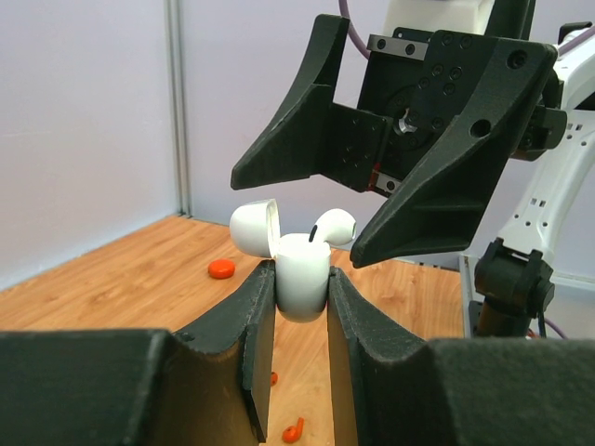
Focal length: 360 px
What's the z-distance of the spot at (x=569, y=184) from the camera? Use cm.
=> It's 44.3cm away.
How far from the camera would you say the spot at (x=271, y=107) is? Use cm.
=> 85.8cm, roughly.
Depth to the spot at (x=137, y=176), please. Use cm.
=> 85.4cm or so.
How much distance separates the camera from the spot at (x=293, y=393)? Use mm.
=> Depth: 422mm.
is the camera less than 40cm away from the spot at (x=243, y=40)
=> No.
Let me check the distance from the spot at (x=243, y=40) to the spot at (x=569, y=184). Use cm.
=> Somewhere around 71.4cm.
